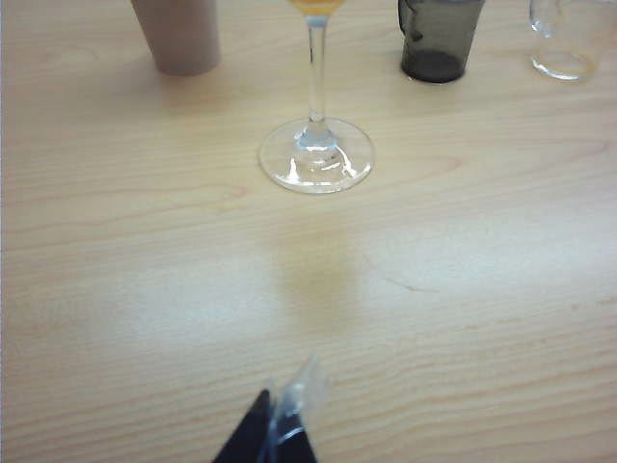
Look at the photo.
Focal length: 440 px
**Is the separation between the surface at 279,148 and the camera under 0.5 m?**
yes

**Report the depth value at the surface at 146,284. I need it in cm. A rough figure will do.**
about 22 cm

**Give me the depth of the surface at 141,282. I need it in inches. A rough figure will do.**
about 9 in

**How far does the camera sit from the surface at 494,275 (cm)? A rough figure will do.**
about 22 cm

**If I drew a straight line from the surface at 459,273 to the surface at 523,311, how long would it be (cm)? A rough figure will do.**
about 3 cm

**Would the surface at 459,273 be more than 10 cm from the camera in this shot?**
yes

